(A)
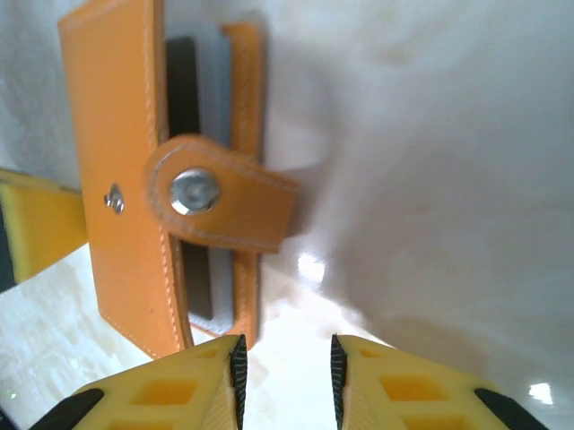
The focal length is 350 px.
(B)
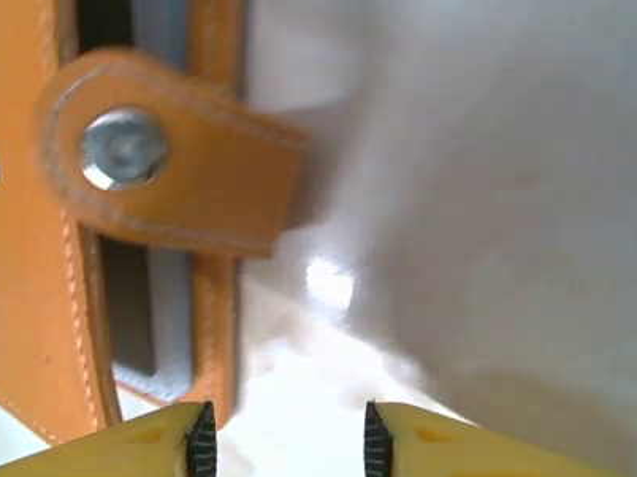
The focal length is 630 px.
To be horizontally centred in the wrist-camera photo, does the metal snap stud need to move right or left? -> right
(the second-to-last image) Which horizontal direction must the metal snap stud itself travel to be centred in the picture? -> right
